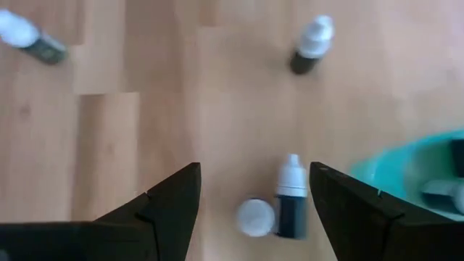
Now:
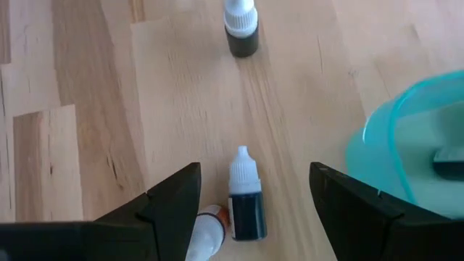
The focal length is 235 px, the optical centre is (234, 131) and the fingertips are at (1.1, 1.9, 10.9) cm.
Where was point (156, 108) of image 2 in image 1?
[215, 108]
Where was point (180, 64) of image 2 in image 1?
[242, 71]
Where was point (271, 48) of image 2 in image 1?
[326, 71]
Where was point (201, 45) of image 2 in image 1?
[263, 57]
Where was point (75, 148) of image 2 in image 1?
[134, 137]
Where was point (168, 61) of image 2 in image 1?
[231, 66]
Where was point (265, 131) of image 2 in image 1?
[312, 143]
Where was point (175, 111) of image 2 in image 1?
[233, 113]
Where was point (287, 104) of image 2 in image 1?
[334, 122]
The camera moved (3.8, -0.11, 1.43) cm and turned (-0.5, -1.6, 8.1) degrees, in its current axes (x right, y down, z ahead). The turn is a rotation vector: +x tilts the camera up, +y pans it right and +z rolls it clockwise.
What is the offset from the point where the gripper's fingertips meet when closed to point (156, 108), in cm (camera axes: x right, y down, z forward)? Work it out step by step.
Same point in image 1: (215, 108)
Lens distortion: small
Corrected for the turn = (215, 108) rotated by (0.5, 1.6, -8.1) degrees = (218, 108)
Parallax in x = 218 − 156 = 62 px
Pixels from centre = 218 − 234 = -16 px
Depth = (focal length × move right − pixels from centre × move ahead) ÷ parallax = (235 × 3.8 − (-16) × 1.43) ÷ 62 = (893 − (-22.88)) ÷ 62 = 915.88 ÷ 62 = 14.8 cm
Right of the camera = (x − centre x) × depth ÷ focal length = (156 − 234) × 14.8 ÷ 235 = -4.9 cm
Down from the camera = (y − centre y) × depth ÷ focal length = (108 − 131) × 14.8 ÷ 235 = -1.4 cm
Offset = (right, down, depth) − fingertips = (-4.9, -1.4, 14.8) − (1.1, 1.9, 10.9) = (-6.0, -3.3, 3.9) cm
Is that point where the fingertips would close? no
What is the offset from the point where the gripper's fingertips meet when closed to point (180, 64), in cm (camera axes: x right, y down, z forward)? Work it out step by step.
Same point in image 1: (242, 71)
Lens distortion: small
Corrected for the turn = (242, 71) rotated by (0.5, 1.6, -8.1) degrees = (240, 68)
Parallax in x = 240 − 180 = 60 px
Pixels from centre = 240 − 234 = 6 px
Depth = (focal length × move right − pixels from centre × move ahead) ÷ parallax = (235 × 3.8 − 6 × 1.43) ÷ 60 = (893 − 8.58) ÷ 60 = 884.42 ÷ 60 = 14.7 cm
Right of the camera = (x − centre x) × depth ÷ focal length = (180 − 234) × 14.7 ÷ 235 = -3.4 cm
Down from the camera = (y − centre y) × depth ÷ focal length = (64 − 131) × 14.7 ÷ 235 = -4.2 cm
Offset = (right, down, depth) − fingertips = (-3.4, -4.2, 14.7) − (1.1, 1.9, 10.9) = (-4.5, -6.1, 3.8) cm
Is that point where the fingertips would close? no
